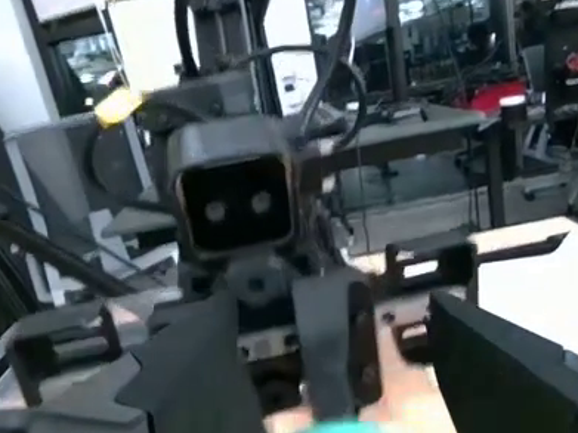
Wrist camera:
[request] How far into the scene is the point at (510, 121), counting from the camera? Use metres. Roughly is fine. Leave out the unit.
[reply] 2.07
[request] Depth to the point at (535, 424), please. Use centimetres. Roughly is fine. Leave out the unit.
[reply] 7
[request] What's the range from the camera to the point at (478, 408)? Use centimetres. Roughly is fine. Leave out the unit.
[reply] 8
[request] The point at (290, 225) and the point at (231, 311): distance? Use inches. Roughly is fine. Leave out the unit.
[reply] 4
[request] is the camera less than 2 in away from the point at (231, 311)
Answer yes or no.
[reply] No
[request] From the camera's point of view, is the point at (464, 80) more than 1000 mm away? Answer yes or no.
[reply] Yes
